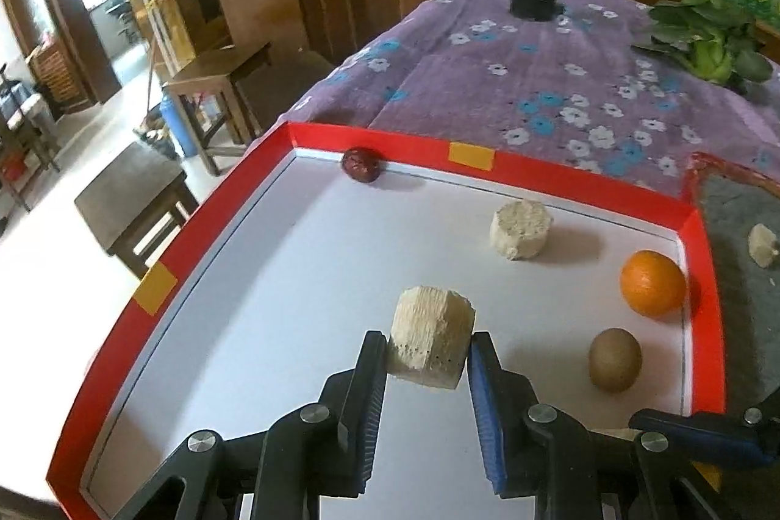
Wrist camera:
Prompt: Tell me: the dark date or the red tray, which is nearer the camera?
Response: The red tray.

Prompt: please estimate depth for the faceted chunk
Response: Approximately 109 mm.

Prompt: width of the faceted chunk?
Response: Approximately 25 mm.

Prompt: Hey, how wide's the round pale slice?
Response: Approximately 27 mm.

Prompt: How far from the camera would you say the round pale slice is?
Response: Approximately 171 mm.

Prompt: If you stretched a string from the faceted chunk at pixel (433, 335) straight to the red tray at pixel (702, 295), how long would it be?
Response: Approximately 135 mm.

